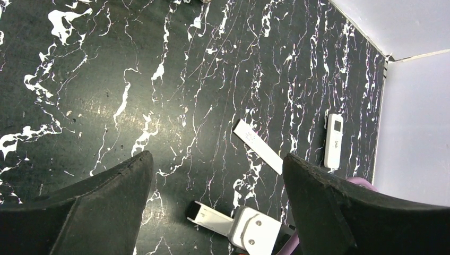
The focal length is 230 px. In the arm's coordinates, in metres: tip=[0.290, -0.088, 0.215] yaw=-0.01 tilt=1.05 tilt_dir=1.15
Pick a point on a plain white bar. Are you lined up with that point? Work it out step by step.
Plain white bar: pixel (257, 146)
Spot straight below the gripper: (135, 147)
Gap right in the picture ≈ 0.224 m
Gap up in the picture ≈ -0.002 m
Picture right, in the arm's axes = (cos(yaw), sin(yaw)) = (cos(-0.01), sin(-0.01)) = (1.000, -0.010)
Picture up, in the arm's axes = (-sin(yaw), cos(yaw)) = (0.010, 1.000)
Move = gap right × picture right + gap up × picture up = 0.224 × (1.000, -0.010) + (-0.002) × (0.010, 1.000) = (0.224, -0.004) m
Goal = tip + move = (0.290, -0.088) + (0.224, -0.004) = (0.514, -0.092) m
Distance to move = √(0.224² + (-0.004)²) = 0.224 m
Lined up (within 0.02 m)? 0.224 ≥ 0.02, so no
